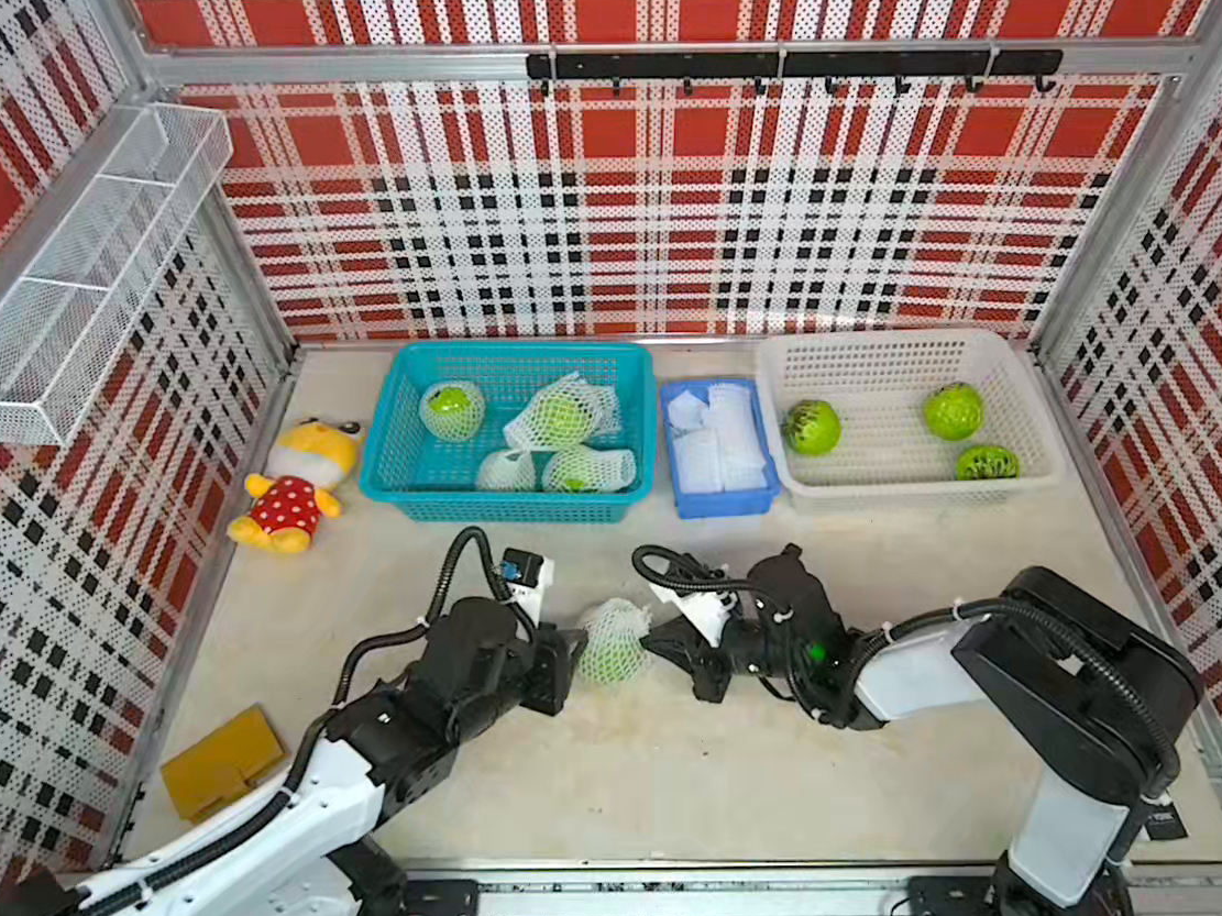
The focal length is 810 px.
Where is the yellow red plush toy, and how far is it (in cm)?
(316, 456), 103.4 cm
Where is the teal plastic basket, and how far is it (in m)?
(520, 431), 0.997 m
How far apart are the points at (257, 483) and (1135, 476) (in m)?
1.141
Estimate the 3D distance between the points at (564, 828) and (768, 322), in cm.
78.9
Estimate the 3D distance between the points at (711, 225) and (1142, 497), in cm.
67.4
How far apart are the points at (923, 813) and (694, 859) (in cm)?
23.8
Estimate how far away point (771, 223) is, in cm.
113.1
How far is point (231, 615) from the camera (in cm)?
97.0
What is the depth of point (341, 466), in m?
1.030
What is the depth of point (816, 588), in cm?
72.7
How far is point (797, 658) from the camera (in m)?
0.729
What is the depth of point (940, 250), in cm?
116.0
